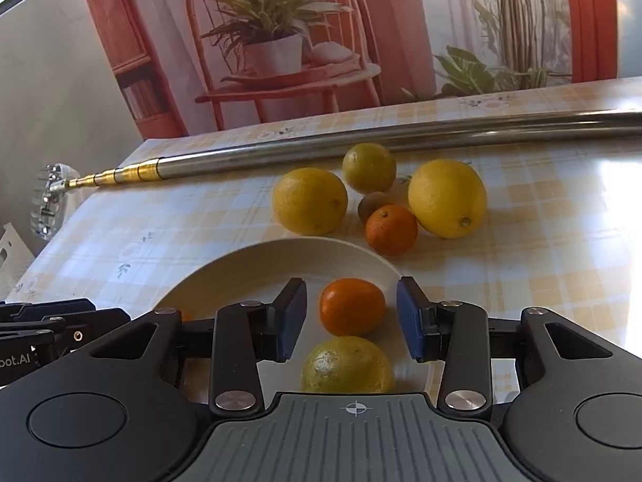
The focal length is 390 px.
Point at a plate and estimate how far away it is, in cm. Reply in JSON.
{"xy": [254, 271], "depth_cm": 27.8}
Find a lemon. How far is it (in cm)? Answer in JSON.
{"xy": [446, 193], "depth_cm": 25.6}
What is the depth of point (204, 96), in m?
0.907
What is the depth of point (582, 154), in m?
0.322
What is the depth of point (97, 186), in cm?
53.1
